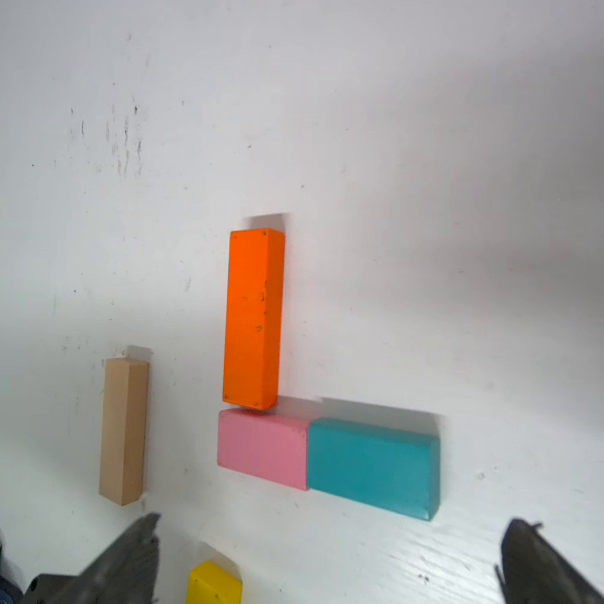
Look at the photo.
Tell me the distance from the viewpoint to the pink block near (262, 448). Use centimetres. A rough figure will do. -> about 20 centimetres
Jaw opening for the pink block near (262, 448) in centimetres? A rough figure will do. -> about 3 centimetres
